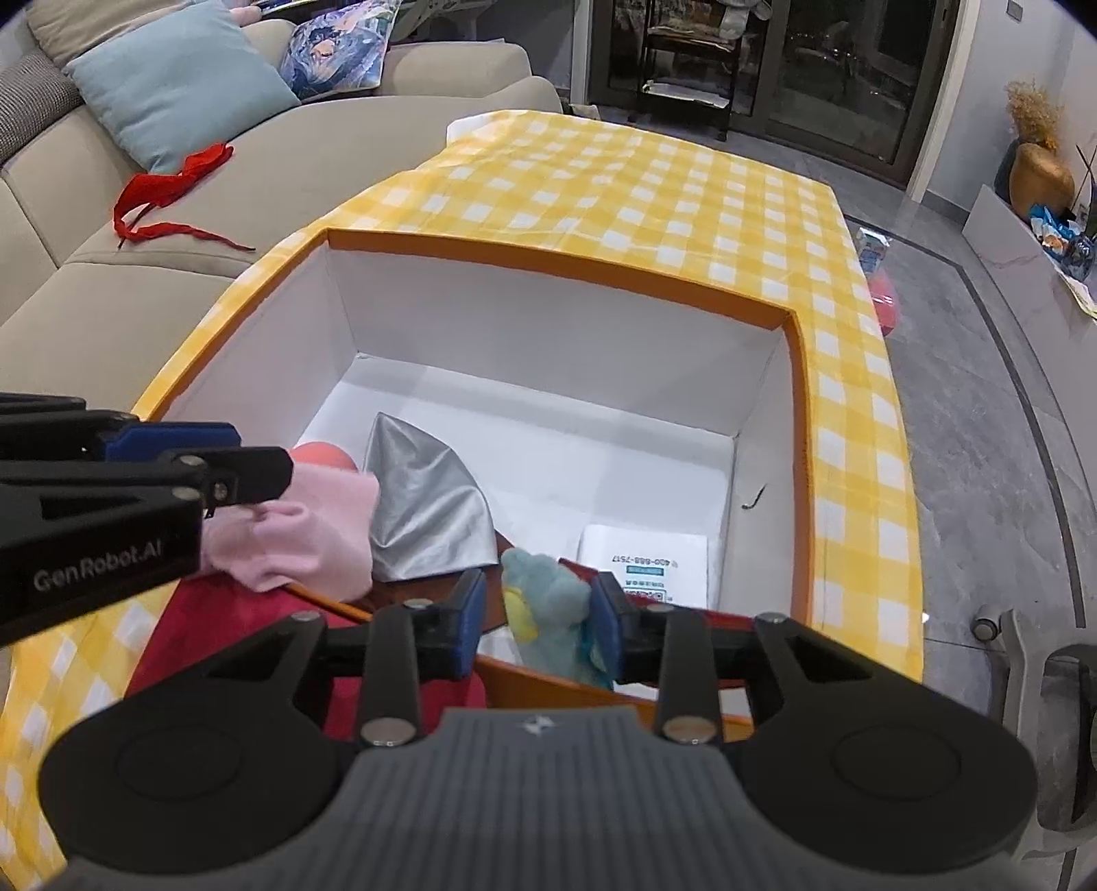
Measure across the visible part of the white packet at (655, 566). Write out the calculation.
Physical size: about 7.2 cm
Edges: (579, 558), (708, 572)
Apparent size = sqrt((708 - 579)^2 + (572 - 558)^2) = 130 px
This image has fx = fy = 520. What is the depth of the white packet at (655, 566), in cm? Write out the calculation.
Depth = focal length * physical size / apparent size = 520 * 7.2 / 130 = 28.8 cm
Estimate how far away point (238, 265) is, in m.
0.485
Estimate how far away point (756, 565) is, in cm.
21.5
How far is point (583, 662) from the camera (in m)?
0.129
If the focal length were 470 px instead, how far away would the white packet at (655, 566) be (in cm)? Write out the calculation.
Depth = focal length * physical size / apparent size = 470 * 7.2 / 130 = 26.0 cm
